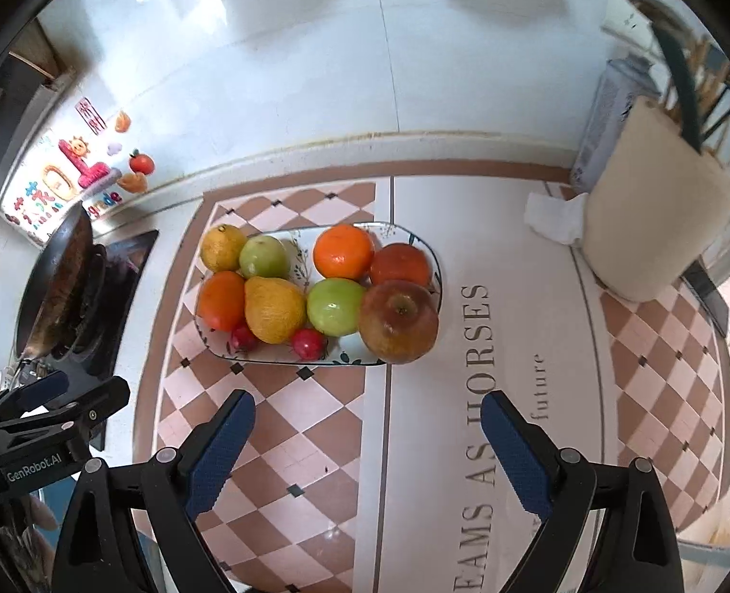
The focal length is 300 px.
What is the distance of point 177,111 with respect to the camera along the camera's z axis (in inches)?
11.97

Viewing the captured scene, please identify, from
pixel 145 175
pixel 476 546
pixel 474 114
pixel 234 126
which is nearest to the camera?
pixel 476 546

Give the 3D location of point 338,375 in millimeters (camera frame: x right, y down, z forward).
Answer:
(-25, 76, 278)

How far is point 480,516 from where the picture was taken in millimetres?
195

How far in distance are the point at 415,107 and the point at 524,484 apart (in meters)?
0.402

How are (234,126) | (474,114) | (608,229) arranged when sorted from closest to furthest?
(608,229)
(474,114)
(234,126)

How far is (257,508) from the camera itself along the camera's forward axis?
8.91 inches

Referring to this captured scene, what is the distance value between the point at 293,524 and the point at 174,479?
23.0 cm

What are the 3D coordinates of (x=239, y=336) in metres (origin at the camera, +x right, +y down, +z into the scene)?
(-0.124, 0.039, 0.273)

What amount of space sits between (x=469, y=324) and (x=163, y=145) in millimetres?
523

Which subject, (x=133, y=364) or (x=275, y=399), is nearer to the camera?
(x=275, y=399)

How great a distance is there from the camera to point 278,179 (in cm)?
42.8

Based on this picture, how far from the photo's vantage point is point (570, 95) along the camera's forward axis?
252 mm

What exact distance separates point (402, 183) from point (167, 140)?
1.258 ft

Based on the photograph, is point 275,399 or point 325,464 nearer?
point 325,464

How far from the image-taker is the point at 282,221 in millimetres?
384

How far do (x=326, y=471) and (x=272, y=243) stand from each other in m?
0.231

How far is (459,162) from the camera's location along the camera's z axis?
384 millimetres

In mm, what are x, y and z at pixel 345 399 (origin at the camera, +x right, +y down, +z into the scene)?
(-19, 97, 267)

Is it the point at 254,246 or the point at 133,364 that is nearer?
the point at 254,246

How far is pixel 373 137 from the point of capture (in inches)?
14.65

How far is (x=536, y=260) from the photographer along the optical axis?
11.72 inches

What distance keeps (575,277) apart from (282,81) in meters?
0.429
